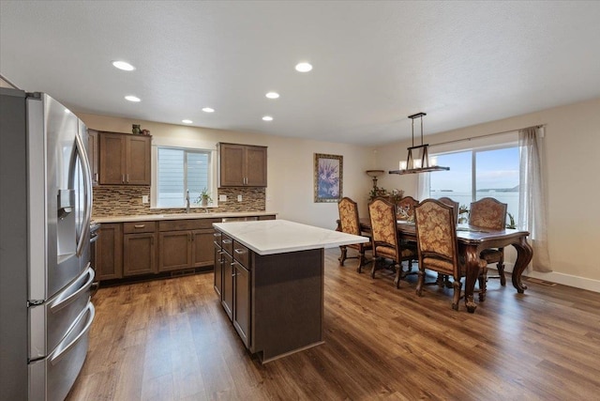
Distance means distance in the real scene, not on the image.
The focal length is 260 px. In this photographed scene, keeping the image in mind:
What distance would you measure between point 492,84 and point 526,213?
2283 millimetres

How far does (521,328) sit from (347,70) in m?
2.93

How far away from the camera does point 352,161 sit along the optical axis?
6.50 m

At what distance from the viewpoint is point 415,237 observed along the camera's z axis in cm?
338

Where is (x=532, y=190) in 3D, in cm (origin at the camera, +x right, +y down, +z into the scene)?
(349, -15, 389)

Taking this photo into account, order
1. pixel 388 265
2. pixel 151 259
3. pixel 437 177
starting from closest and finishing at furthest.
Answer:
pixel 151 259
pixel 388 265
pixel 437 177

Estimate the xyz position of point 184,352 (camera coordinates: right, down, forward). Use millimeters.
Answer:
(-912, 1196, 2039)

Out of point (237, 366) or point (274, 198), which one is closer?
point (237, 366)

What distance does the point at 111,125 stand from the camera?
13.3ft

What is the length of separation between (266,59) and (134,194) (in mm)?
3294

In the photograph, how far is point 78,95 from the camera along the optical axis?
315cm

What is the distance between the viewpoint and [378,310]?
9.12ft

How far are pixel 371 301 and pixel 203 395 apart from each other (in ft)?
6.55

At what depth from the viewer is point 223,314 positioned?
2.70 meters

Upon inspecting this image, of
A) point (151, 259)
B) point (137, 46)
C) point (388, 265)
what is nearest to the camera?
point (137, 46)

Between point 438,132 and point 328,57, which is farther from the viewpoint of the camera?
point 438,132

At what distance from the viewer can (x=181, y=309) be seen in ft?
9.27

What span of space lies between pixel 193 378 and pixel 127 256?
101 inches

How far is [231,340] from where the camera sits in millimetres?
2203

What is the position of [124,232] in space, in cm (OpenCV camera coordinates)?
(-246, 45, 363)

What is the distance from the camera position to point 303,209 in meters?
5.84

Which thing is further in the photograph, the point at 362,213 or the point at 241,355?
the point at 362,213

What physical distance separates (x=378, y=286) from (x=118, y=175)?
13.4 ft
